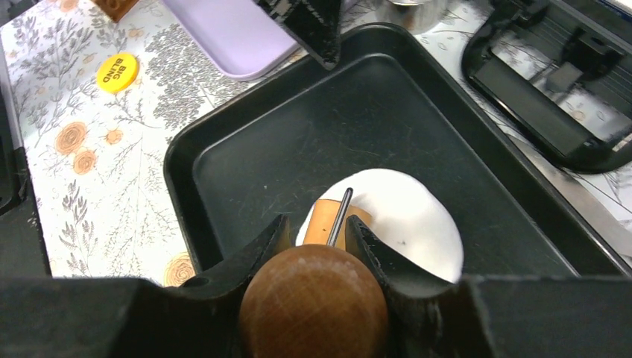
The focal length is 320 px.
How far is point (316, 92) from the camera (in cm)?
29.6
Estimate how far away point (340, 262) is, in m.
0.07
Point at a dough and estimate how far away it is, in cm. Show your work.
Pixel: (414, 225)
Endpoints: (350, 176), (463, 255)
Span in pixels = √((463 − 350)² + (255 − 176)²) = 138 px
True span ≈ 9.6 cm
Depth = focal length × true span ÷ span in pixels = 320 × 9.6 ÷ 138 = 22.3 cm
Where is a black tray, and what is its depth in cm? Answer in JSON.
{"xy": [321, 124], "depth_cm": 28.3}
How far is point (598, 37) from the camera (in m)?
0.20
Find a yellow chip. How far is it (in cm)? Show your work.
Pixel: (117, 74)
Endpoints: (102, 88), (133, 56)
Span in pixels = √((133 − 102)² + (88 − 56)²) = 45 px
True span ≈ 4.9 cm
Depth = focal length × true span ÷ span in pixels = 320 × 4.9 ÷ 45 = 34.8 cm
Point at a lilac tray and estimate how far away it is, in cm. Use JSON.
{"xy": [247, 45], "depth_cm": 33.3}
